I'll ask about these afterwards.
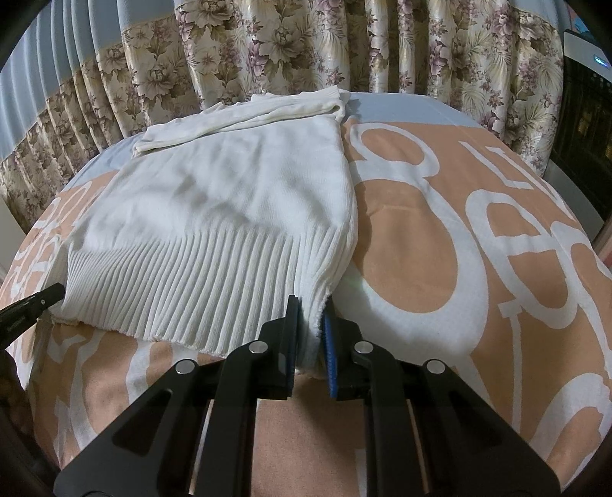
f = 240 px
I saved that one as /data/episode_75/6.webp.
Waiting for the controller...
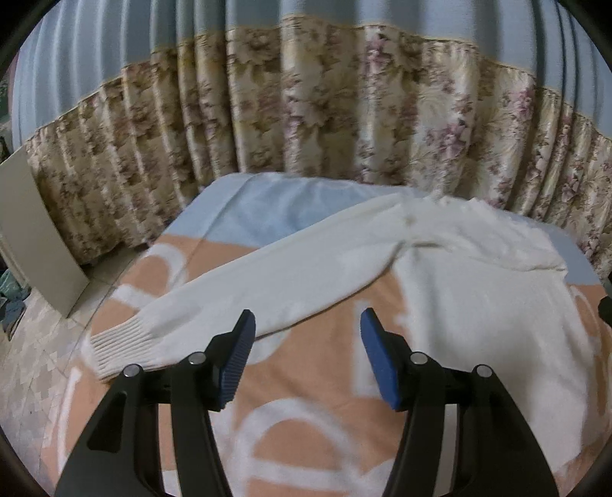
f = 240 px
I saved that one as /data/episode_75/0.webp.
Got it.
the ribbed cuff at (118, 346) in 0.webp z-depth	0.184 m.
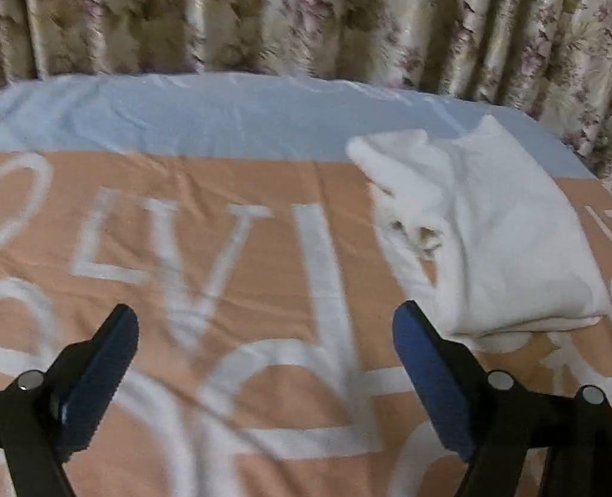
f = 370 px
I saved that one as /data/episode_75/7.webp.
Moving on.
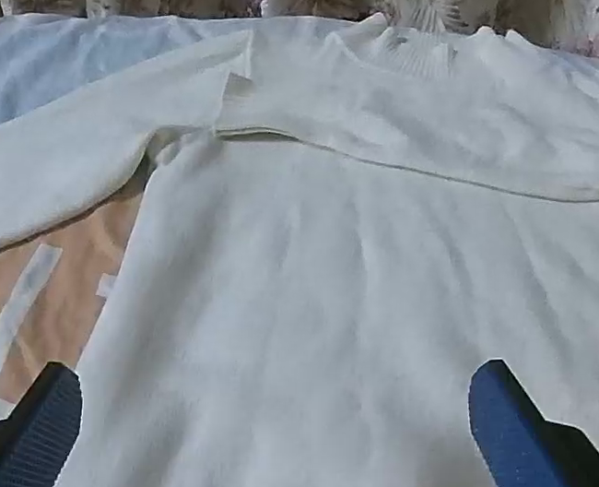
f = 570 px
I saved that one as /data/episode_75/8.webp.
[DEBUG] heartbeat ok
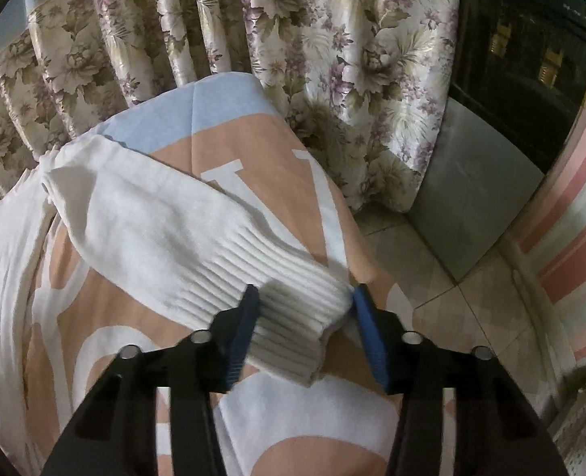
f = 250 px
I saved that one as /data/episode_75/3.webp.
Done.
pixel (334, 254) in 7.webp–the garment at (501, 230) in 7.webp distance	0.147 m.
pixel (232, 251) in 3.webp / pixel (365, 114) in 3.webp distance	0.516 m.
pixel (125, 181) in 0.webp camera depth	0.787 m.
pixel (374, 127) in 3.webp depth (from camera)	0.581 m.
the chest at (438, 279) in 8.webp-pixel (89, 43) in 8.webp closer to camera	The chest at (438, 279) in 8.webp.
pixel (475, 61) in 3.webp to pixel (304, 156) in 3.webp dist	0.540 m.
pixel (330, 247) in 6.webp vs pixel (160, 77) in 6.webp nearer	Pixel (330, 247) in 6.webp.
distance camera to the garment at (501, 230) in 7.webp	0.284 m.
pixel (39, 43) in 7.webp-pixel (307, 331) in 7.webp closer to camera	Pixel (307, 331) in 7.webp.
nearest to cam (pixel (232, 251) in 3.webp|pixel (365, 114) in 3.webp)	Pixel (232, 251) in 3.webp.
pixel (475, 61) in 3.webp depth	0.341 m.
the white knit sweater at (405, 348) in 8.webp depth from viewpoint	0.247 m.
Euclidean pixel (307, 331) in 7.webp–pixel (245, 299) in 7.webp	0.050 m.
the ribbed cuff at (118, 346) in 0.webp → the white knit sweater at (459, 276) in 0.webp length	0.433 m.
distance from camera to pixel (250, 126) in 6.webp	0.336 m.
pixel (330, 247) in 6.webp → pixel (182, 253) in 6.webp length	0.104 m.
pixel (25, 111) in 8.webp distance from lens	0.391 m.
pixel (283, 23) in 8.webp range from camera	0.486 m.
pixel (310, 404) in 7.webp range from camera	0.210 m.
